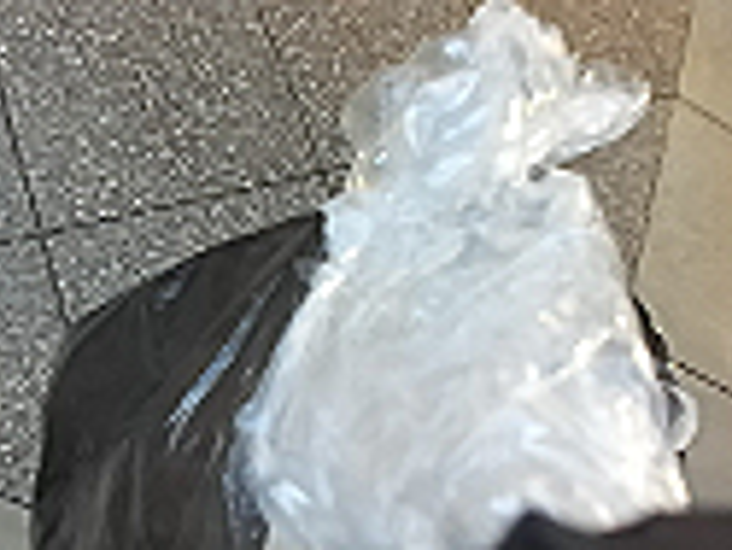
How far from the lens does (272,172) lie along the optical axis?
41.71 inches

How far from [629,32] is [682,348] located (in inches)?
37.14

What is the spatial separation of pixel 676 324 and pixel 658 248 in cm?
19.8

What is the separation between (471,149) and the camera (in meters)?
0.154

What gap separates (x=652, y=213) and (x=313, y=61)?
946 millimetres

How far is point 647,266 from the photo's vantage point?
1.338 metres

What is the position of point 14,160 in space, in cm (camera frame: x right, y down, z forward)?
(-61.2, -19.9, 91.4)

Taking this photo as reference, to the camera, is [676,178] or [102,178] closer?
[102,178]

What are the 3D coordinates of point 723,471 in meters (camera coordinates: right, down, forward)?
(0.816, 0.449, 1.227)

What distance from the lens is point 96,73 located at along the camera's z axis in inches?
39.88

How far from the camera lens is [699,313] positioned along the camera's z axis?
4.431ft

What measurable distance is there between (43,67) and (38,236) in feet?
1.129

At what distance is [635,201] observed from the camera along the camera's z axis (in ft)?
4.559

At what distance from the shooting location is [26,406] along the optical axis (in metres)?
0.806

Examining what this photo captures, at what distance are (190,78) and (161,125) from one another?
0.419 ft

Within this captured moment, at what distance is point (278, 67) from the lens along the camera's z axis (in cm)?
114.6

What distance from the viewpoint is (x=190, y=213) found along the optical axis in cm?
98.3

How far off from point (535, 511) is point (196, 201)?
0.971 meters

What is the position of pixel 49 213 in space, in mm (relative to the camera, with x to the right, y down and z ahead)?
(-544, -106, 903)

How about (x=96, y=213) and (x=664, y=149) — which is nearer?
(x=96, y=213)

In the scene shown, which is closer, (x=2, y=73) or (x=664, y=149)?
(x=2, y=73)
